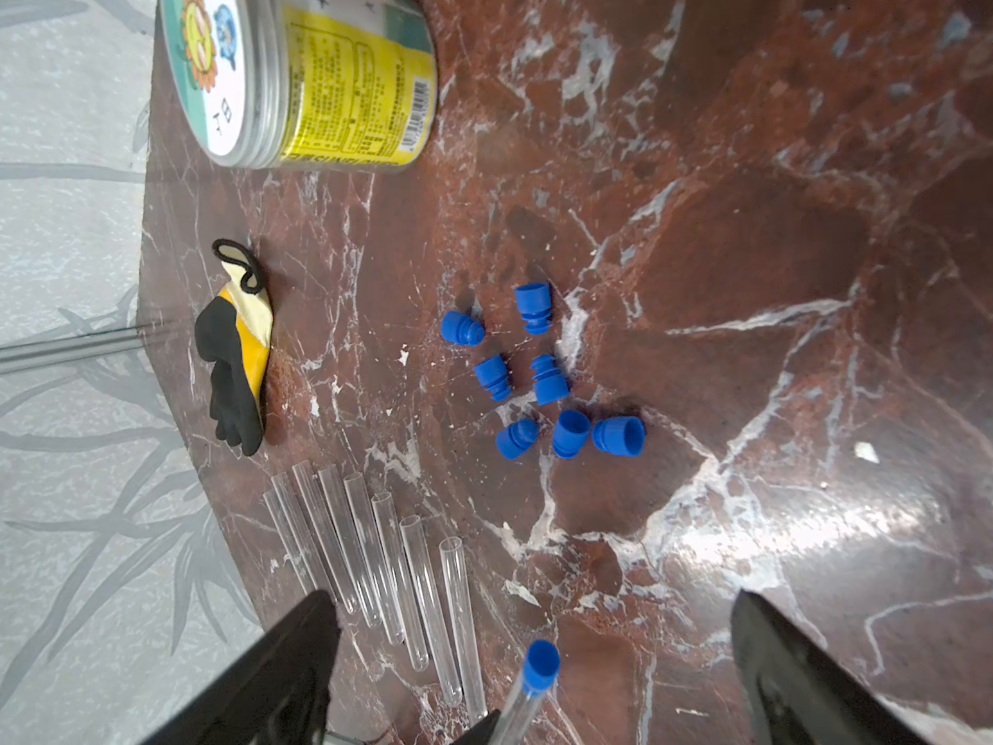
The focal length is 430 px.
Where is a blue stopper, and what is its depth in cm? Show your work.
Location: (619, 435)
Opposite edges: (592, 436), (645, 436)
Apparent span = 645 − 592 = 53 px
True span ≈ 2.2 cm
Depth = focal length × true span ÷ apparent span = 430 × 2.2 ÷ 53 = 17.8 cm
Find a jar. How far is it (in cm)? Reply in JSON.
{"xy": [298, 56], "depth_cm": 16.4}
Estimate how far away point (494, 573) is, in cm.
28.3
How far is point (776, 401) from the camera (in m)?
0.15
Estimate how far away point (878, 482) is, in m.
0.14
